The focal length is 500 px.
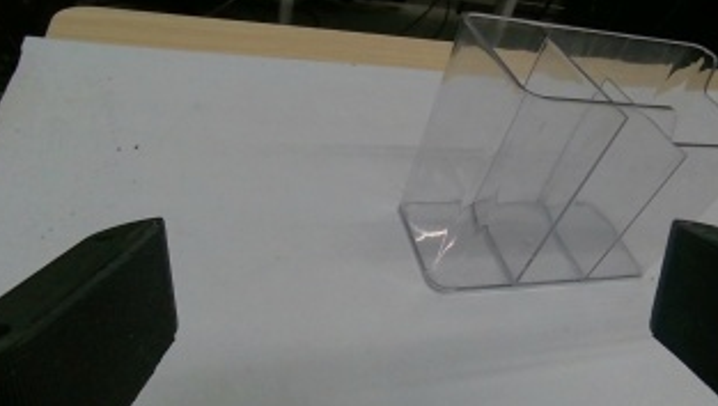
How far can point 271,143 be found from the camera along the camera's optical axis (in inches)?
10.99

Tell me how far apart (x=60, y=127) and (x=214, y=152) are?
75 millimetres

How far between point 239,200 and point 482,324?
12.7cm

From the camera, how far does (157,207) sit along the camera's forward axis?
0.229 m

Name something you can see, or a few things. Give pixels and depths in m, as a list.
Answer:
- organiser (563, 186): 0.206 m

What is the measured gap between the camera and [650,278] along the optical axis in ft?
0.849

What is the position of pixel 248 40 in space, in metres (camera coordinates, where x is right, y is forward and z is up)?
(-0.086, 0.404, 0.128)

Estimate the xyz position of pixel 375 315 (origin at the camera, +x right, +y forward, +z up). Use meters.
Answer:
(0.007, 0.208, -0.048)

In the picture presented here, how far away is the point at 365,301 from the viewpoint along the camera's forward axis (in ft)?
0.697

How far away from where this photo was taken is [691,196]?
0.737ft

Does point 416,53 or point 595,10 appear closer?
point 416,53

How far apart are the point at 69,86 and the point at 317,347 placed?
206mm

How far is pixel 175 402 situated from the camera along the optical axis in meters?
0.166

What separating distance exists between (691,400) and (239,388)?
0.628 feet

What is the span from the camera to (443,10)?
2197 millimetres

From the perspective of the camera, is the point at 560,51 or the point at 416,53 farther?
the point at 416,53

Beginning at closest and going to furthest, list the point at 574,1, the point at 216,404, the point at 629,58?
the point at 216,404 < the point at 629,58 < the point at 574,1

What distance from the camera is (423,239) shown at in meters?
0.245
